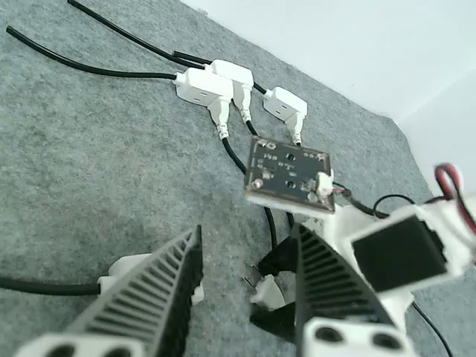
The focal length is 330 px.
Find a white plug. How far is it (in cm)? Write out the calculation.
Pixel: (281, 103)
Edges: (280, 119), (303, 100)
Span in pixels = √((303 − 280)² + (119 − 100)²) = 30 px
Real span ≈ 3.6 cm
Distance from the camera = focal length × real span ÷ span in pixels = 330 × 3.6 ÷ 30 = 39.6 cm
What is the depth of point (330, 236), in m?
0.202
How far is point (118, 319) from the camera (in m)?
0.079
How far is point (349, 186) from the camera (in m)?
0.449
